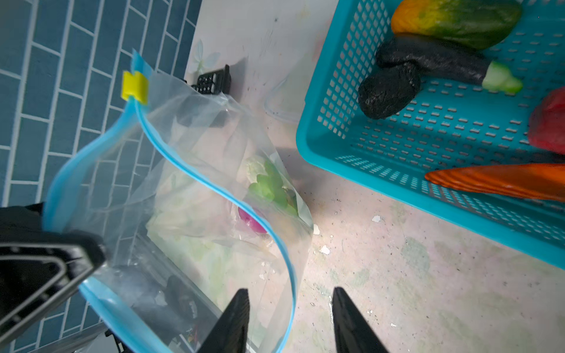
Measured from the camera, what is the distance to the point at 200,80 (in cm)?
48.7

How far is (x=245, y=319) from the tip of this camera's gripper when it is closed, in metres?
0.019

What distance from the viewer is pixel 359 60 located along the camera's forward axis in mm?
267

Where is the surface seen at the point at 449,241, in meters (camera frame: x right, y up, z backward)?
(0.205, -0.067, -0.252)

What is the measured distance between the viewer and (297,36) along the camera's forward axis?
1.234ft

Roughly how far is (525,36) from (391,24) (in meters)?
0.143

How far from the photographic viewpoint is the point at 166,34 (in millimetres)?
533

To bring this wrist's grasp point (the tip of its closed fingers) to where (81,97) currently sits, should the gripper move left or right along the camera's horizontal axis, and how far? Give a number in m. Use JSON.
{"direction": "left", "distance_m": 0.452}

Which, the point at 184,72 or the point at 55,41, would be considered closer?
the point at 55,41

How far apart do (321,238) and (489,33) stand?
0.309m

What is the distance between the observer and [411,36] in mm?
250

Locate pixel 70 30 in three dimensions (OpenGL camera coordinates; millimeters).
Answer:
(-433, 289, -398)

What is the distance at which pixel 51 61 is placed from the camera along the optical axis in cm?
39.1

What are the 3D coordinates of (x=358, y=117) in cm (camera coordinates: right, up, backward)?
(10.9, 9.7, -30.6)

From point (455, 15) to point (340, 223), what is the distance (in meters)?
0.273

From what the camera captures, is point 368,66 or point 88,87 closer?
point 368,66

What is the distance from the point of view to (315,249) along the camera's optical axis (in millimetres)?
337

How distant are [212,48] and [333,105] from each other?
0.404 meters

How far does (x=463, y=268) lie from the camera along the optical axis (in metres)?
0.244

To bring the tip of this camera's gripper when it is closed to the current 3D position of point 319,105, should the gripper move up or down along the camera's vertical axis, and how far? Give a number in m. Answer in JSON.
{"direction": "up", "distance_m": 0.141}

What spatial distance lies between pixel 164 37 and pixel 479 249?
30.26 inches

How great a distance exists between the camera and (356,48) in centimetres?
25.5

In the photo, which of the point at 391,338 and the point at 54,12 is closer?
the point at 391,338

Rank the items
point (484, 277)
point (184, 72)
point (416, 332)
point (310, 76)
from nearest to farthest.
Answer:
point (484, 277) → point (416, 332) → point (310, 76) → point (184, 72)

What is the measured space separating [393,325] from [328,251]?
0.124m

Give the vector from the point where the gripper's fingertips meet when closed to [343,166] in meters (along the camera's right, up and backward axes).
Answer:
(0.062, 0.069, -0.121)

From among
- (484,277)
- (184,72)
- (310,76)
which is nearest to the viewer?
(484,277)
